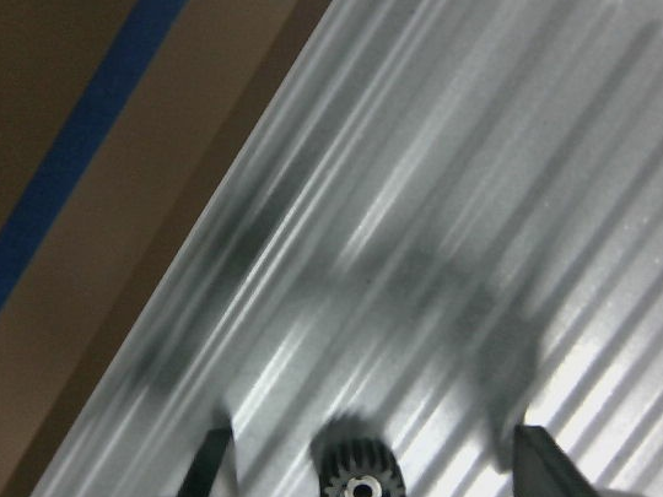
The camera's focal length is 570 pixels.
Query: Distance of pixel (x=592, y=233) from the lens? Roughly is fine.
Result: 14 centimetres
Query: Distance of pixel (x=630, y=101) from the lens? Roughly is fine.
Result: 14 centimetres
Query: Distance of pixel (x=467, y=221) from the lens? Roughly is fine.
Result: 14 centimetres
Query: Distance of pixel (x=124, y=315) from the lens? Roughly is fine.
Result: 15 centimetres
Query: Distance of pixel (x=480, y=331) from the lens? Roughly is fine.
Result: 15 centimetres
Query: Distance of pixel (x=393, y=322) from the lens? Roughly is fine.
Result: 15 centimetres
